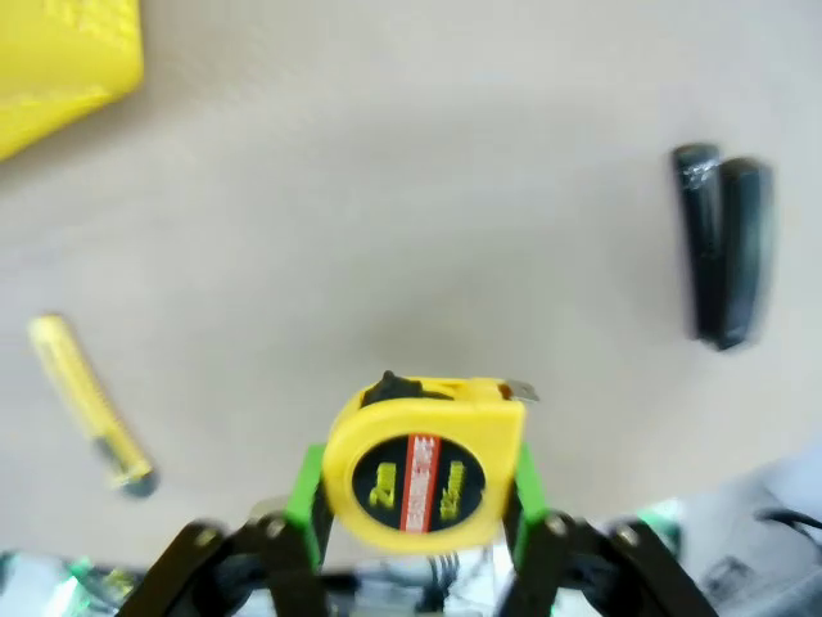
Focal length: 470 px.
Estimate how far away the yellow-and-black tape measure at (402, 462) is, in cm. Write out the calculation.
True span: about 5.0 cm
Endpoints: (322, 457), (513, 470)
Apparent span = sqrt((513 - 322)^2 + (470 - 457)^2) = 191 px
Distance = focal length * true span / apparent span = 470 * 5.0 / 191 = 12.3 cm
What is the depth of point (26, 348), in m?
0.25
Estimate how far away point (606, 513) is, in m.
0.31
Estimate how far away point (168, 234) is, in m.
0.23
